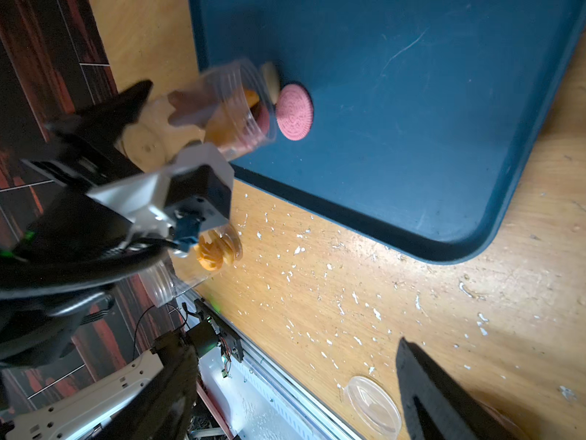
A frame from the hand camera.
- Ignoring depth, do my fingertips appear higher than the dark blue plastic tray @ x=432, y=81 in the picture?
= no
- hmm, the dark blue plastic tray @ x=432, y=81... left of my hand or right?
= right
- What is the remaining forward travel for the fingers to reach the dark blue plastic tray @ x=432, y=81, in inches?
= 3.8
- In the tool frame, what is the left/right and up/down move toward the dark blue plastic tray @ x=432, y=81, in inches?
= right by 3.1; up by 3.6
